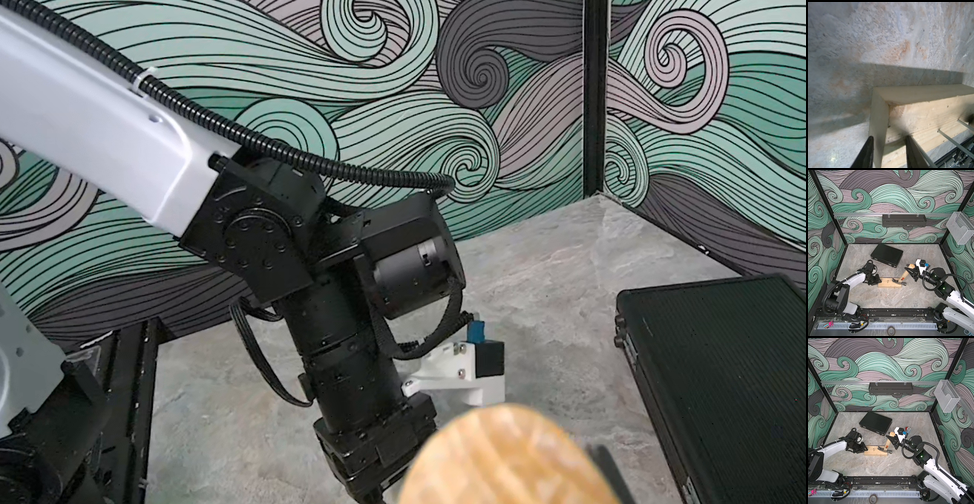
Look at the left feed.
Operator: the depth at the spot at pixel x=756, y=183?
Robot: 62.1cm
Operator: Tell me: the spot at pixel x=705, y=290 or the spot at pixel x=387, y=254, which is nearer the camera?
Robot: the spot at pixel x=387, y=254
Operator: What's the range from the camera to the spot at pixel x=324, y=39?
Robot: 69.8cm
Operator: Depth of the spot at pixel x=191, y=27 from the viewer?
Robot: 64.7cm
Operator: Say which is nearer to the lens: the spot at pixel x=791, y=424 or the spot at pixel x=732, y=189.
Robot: the spot at pixel x=791, y=424
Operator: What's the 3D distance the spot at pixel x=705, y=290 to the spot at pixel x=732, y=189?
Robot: 23.4cm
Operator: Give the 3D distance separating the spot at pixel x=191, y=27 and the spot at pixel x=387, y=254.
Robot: 46.1cm
